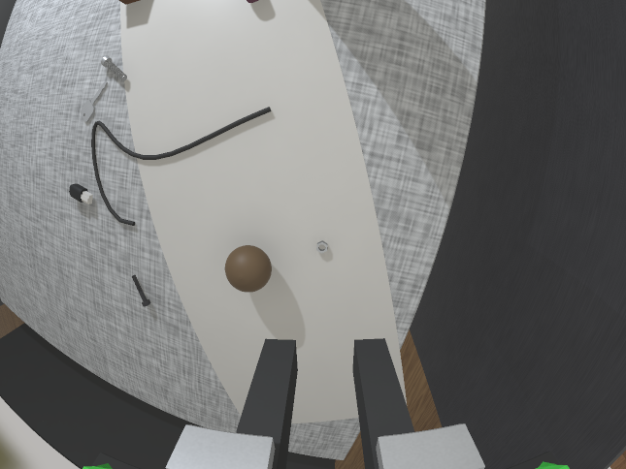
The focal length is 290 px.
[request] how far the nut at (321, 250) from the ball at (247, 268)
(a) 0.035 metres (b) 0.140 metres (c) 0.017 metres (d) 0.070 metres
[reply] (d) 0.070 metres
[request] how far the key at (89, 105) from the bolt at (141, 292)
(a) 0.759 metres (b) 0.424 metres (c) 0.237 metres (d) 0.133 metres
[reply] (c) 0.237 metres
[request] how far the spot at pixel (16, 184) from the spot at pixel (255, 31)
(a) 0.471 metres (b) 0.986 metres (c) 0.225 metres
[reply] (a) 0.471 metres
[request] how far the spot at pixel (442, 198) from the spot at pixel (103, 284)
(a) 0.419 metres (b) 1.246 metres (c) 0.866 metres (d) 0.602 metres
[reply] (a) 0.419 metres
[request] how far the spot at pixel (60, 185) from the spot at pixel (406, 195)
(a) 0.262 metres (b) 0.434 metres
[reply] (b) 0.434 metres
